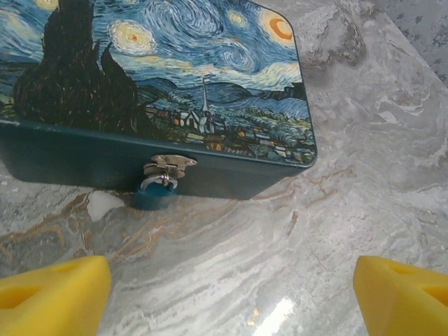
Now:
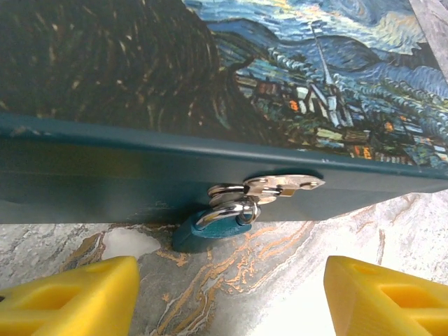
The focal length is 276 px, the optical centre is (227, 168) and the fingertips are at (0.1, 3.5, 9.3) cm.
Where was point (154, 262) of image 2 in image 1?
[118, 213]
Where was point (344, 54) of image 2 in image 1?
[222, 93]
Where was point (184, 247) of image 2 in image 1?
[138, 205]
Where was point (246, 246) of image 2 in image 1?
[182, 210]
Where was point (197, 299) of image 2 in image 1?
[144, 238]
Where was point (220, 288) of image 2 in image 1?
[161, 233]
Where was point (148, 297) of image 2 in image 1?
[113, 233]
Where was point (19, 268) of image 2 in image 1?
[39, 207]
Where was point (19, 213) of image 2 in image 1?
[41, 174]
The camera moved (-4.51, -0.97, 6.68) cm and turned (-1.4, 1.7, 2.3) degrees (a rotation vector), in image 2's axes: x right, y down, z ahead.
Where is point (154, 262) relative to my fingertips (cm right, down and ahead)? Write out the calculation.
In image 1: (118, 213)
Lens distortion: small
Without the rotation = (118, 213) rotated by (1.4, -1.7, -2.3) degrees = (111, 211)
Shift in y = 211 - 262 = -51 px
Pixels from centre = 211 - 168 = 43 px
Depth = (focal length × move down - pixels from centre × move ahead) / shift = (276 × (-0.97) - 43 × 6.68) / (-51) = (-267.72 - 287.24) / (-51) = -554.96 / (-51) = 10.9 cm
Right of the camera = (x - centre x) × depth / focal length = (154 - 227) × 10.9 / 276 = -2.9 cm
Down from the camera = (y - centre y) × depth / focal length = (262 - 168) × 10.9 / 276 = 3.7 cm
Offset = (right, down, depth) - fingertips = (-2.9, 3.7, 10.9) - (0.1, 3.5, 9.3) = (-3.0, 0.2, 1.6) cm
Would closing now pinch that exact spot? maybe
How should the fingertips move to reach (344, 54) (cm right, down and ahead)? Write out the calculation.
In image 1: (222, 93)
Lens distortion: small
Without the rotation = (222, 93) rotated by (1.4, -1.7, -2.3) degrees = (211, 86)
Shift in x = 211 - 344 = -133 px
Pixels from centre = 211 - 227 = -16 px
Depth = (focal length × move right - pixels from centre × move ahead) / shift = (276 × (-4.51) - (-16) × 6.68) / (-133) = (-1244.76 - (-106.88)) / (-133) = -1137.88 / (-133) = 8.6 cm
Right of the camera = (x - centre x) × depth / focal length = (344 - 227) × 8.6 / 276 = 3.6 cm
Down from the camera = (y - centre y) × depth / focal length = (54 - 168) × 8.6 / 276 = -3.6 cm
Offset = (right, down, depth) - fingertips = (3.6, -3.6, 8.6) - (0.1, 3.5, 9.3) = (3.5, -7.1, -0.7) cm
Would closing now pinch that exact spot? no
